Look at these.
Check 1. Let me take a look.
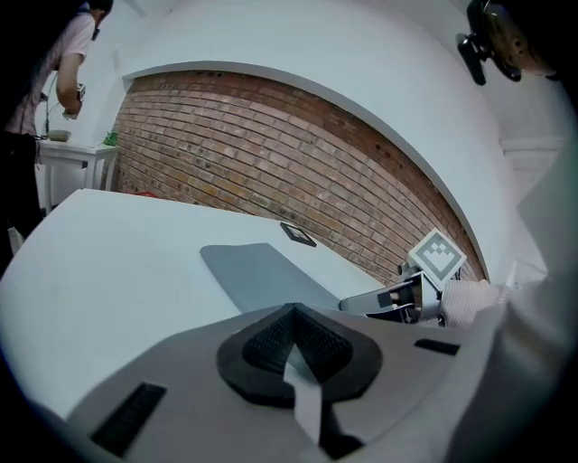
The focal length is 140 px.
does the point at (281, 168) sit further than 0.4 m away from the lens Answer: Yes
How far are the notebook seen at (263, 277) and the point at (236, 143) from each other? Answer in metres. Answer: 0.74 m
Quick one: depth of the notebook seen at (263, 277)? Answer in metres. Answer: 0.21 m
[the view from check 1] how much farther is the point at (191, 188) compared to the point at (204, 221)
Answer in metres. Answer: 0.40 m
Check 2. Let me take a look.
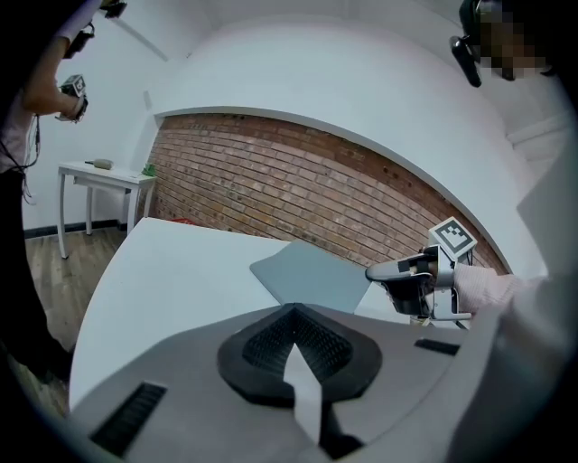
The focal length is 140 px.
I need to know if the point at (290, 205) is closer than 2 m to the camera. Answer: Yes
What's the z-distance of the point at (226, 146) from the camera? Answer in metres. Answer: 0.87 m
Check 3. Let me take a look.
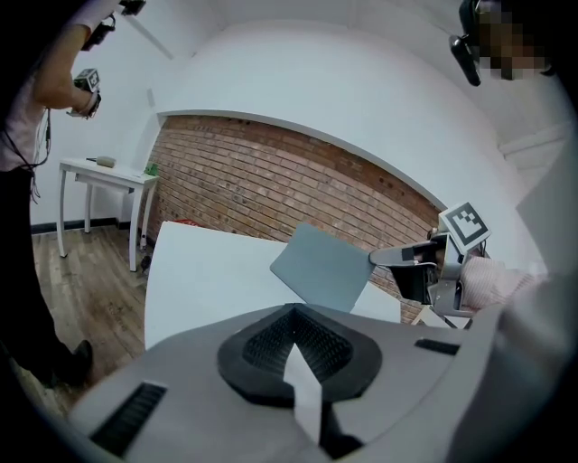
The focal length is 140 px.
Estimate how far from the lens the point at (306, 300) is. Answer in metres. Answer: 0.29 m
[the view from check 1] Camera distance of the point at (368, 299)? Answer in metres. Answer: 0.17 m
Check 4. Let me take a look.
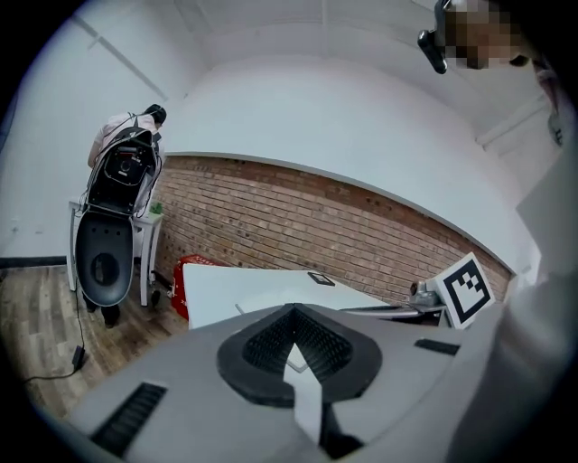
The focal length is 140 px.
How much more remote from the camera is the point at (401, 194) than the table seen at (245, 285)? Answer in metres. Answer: 0.35 m
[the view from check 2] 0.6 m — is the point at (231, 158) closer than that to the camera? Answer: No
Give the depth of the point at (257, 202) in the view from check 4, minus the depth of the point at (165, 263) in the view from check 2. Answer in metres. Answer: 0.86 m
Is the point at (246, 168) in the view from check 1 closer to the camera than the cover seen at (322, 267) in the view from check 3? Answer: No
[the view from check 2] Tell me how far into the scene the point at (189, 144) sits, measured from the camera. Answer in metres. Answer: 0.92 m
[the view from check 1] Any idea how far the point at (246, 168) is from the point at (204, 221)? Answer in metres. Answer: 0.49 m
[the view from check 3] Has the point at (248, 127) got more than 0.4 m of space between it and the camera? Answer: Yes
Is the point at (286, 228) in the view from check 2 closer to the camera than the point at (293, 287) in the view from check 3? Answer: No
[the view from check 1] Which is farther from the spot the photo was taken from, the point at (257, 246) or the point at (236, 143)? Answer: The point at (236, 143)
